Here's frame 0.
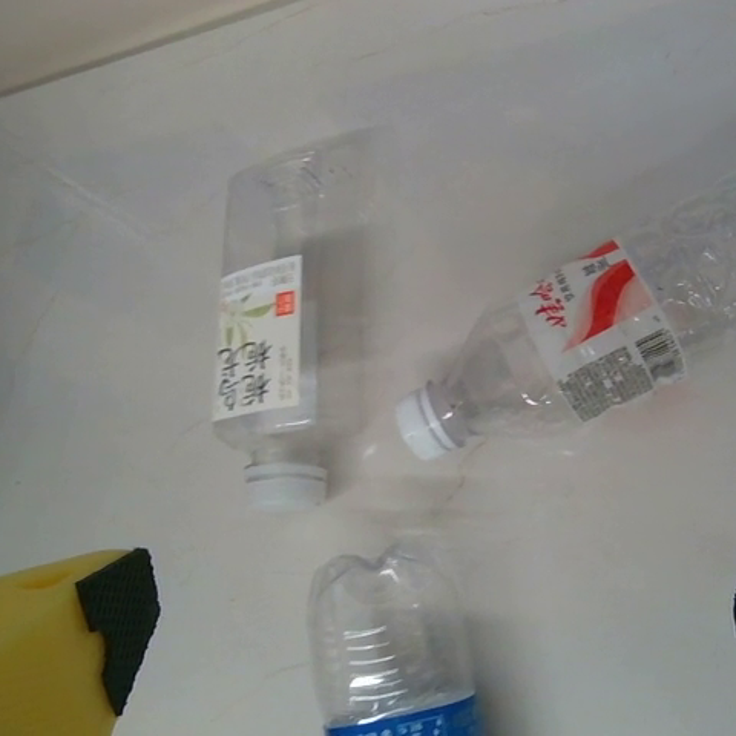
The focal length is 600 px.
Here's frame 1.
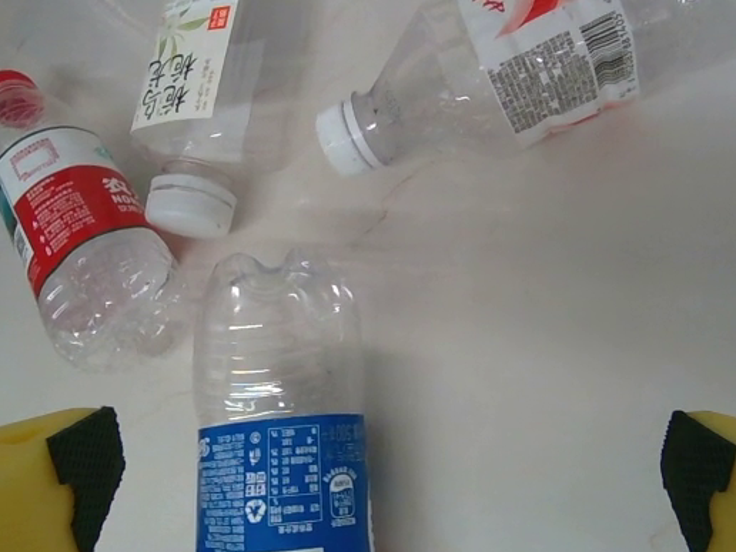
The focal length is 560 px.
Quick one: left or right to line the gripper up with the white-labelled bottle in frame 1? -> right
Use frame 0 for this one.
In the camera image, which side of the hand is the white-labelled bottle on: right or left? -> right
